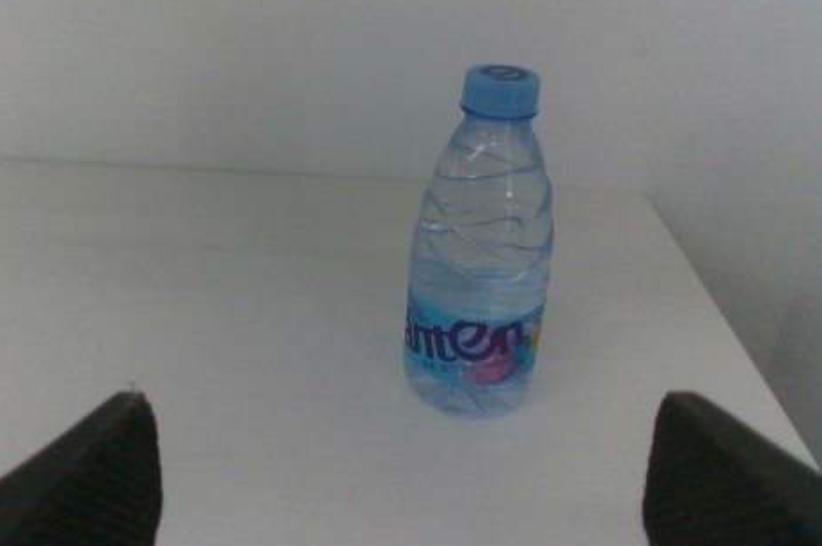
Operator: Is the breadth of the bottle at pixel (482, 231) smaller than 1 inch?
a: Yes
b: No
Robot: b
